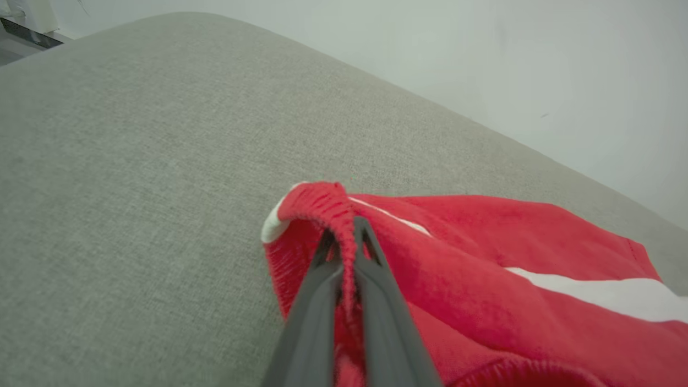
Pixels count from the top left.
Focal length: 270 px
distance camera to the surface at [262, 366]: 10.8 cm
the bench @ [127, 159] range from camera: 14.6 cm
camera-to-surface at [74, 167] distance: 13.4 cm
